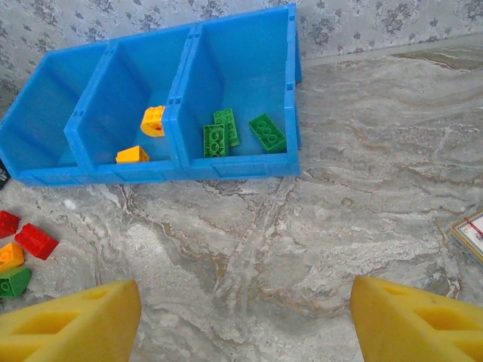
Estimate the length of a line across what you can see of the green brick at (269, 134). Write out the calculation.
True size ≈ 3.3 cm
Edges: (260, 141), (279, 128)
Size in the image = √((279 − 260)² + (141 − 128)²) = 23 px
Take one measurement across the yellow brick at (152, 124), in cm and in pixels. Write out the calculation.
True size ≈ 5.0 cm
Edges: (152, 136), (153, 107)
Size in the image = √((153 − 152)² + (136 − 107)²) = 29 px
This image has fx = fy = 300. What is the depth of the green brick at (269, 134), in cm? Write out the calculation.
Distance from the camera = focal length × true size / size in the image = 300 × 3.3 / 23 = 43.0 cm
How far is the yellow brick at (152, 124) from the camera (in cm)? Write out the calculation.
Distance from the camera = focal length × true size / size in the image = 300 × 5.0 / 29 = 51.7 cm
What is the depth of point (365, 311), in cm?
8.4
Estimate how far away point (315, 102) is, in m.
0.47
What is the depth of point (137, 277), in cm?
38.9
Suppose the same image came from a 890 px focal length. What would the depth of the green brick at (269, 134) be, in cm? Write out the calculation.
Distance from the camera = focal length × true size / size in the image = 890 × 3.3 / 23 = 127.7 cm
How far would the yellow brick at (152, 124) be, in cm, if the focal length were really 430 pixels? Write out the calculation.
Distance from the camera = focal length × true size / size in the image = 430 × 5.0 / 29 = 74.1 cm
